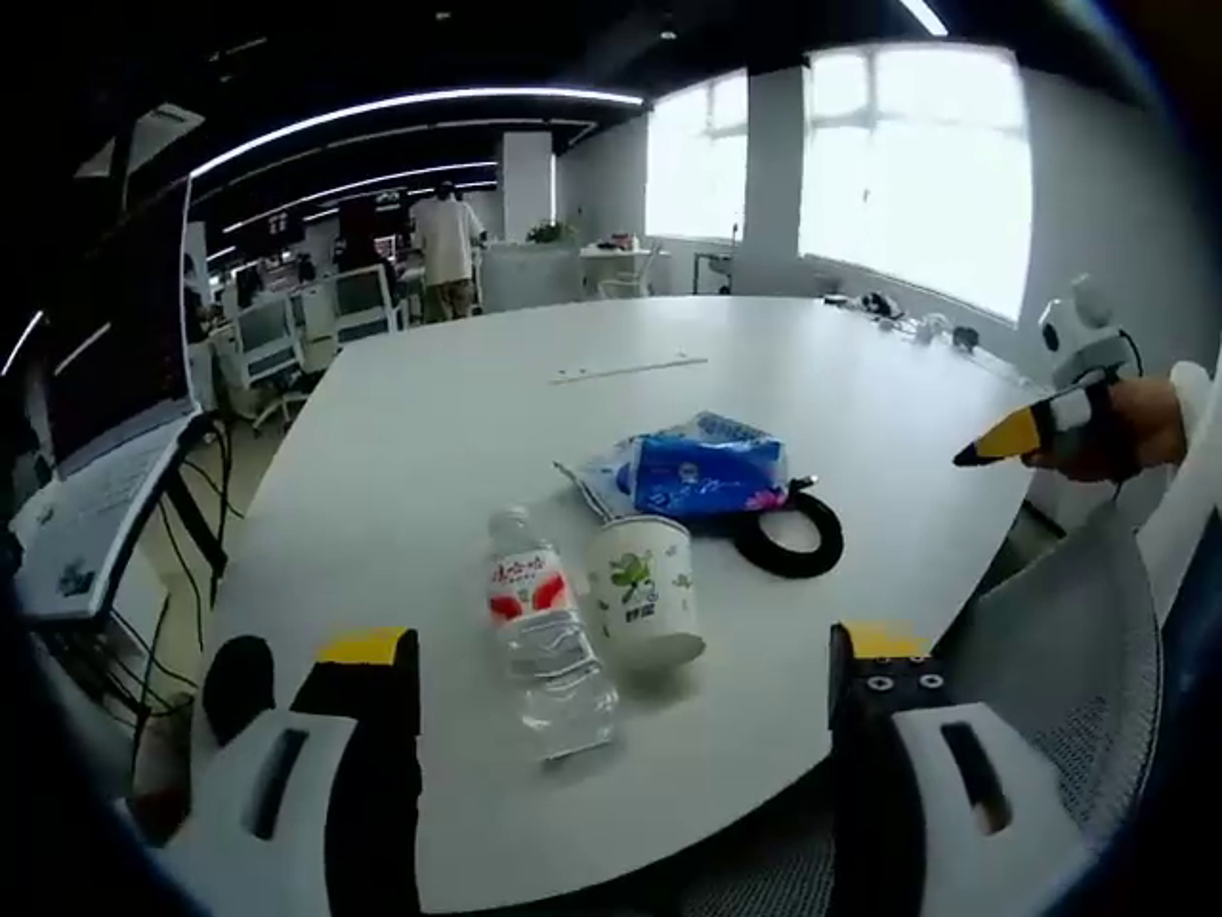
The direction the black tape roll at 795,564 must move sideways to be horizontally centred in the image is left.
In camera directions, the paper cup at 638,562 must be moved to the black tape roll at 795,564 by 126mm right, 24mm down and 61mm forward.
